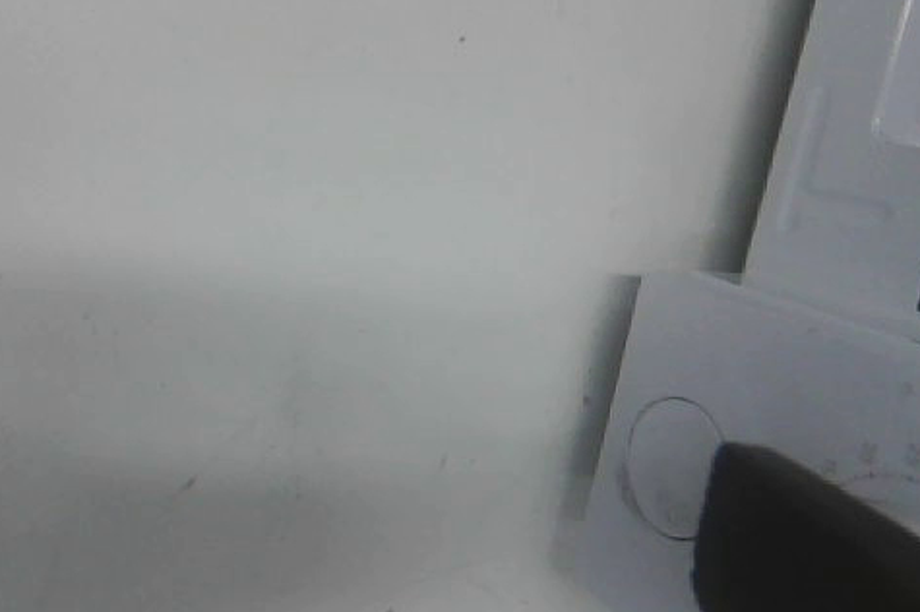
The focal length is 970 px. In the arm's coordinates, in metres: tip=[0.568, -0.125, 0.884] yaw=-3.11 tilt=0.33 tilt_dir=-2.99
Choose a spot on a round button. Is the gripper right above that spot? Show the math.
Round button: pixel (673, 438)
Where the gripper would land: (145, 233)
Gap right in the image: about 0.125 m
Gap up in the image: about -0.053 m
Image right, in the arm's axes = (cos(yaw), sin(yaw)) = (cos(-3.11), sin(-3.11)) = (-1.000, -0.032)
Image up, in the arm's axes = (-sin(yaw), cos(yaw)) = (0.032, -1.000)
Move = gap right * image right + gap up * image up = 0.125 * (-1.000, -0.032) + (-0.053) * (0.032, -1.000) = (-0.127, 0.049) m
Goal = tip + move = (0.568, -0.125) + (-0.127, 0.049) = (0.441, -0.076) m
Distance to move = sqrt((-0.127)^2 + 0.049^2) = 0.136 m
Lined up (within 0.02 m)? 0.136 >= 0.02, so no
